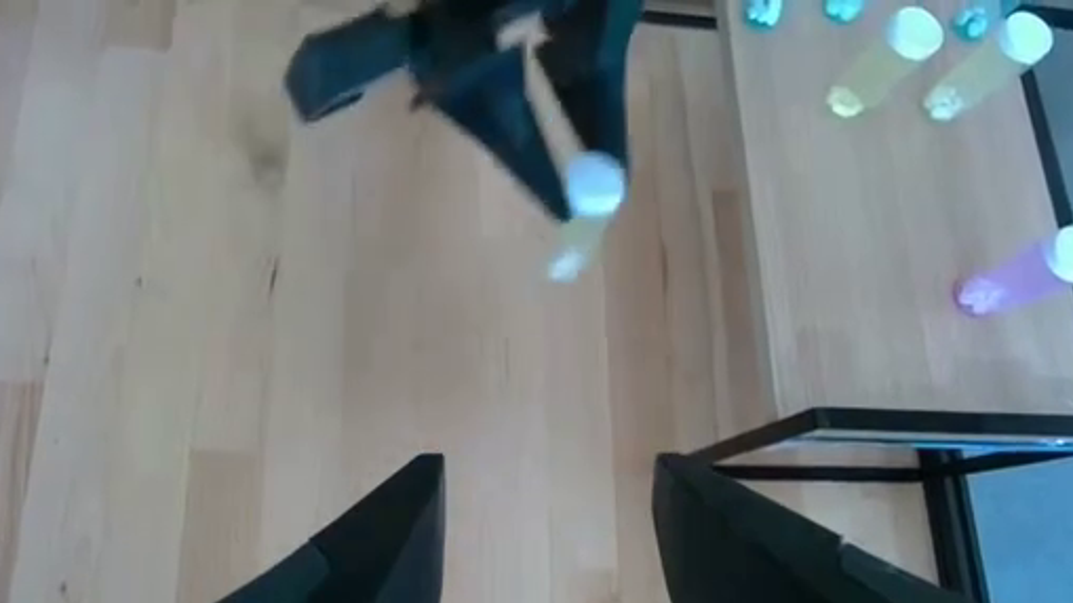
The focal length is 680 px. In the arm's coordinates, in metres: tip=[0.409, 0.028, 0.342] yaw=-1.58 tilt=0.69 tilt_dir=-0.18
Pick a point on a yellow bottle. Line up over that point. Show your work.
Yellow bottle: pixel (909, 41)
Going straight down, the gripper lands at: (413, 573)
Gap right in the picture ≈ 0.232 m
Gap up in the picture ≈ 0.255 m
Picture right, in the arm's axes = (cos(yaw), sin(yaw)) = (cos(-1.58), sin(-1.58)) = (-0.009, -1.000)
Picture up, in the arm's axes = (-sin(yaw), cos(yaw)) = (1.000, -0.009)
Move = gap right × picture right + gap up × picture up = 0.232 × (-0.009, -1.000) + 0.255 × (1.000, -0.009) = (0.253, -0.234) m
Goal = tip + move = (0.409, 0.028) + (0.253, -0.234) = (0.662, -0.206) m
Length of the move = √(0.253² + (-0.234)²) = 0.345 m
Lined up before the move (within 0.02 m)? 0.345 ≥ 0.02, so no
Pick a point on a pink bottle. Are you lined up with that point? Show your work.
Pink bottle: pixel (1059, 262)
Going straight down, the gripper lands at: (413, 573)
Gap right in the picture ≈ 0.294 m
Gap up in the picture ≈ 0.139 m
Picture right, in the arm's axes = (cos(yaw), sin(yaw)) = (cos(-1.58), sin(-1.58)) = (-0.009, -1.000)
Picture up, in the arm's axes = (-sin(yaw), cos(yaw)) = (1.000, -0.009)
Move = gap right × picture right + gap up × picture up = 0.294 × (-0.009, -1.000) + 0.139 × (1.000, -0.009) = (0.136, -0.295) m
Goal = tip + move = (0.409, 0.028) + (0.136, -0.295) = (0.545, -0.267) m
Length of the move = √(0.136² + (-0.295)²) = 0.325 m
Lined up (within 0.02 m)? 0.325 ≥ 0.02, so no
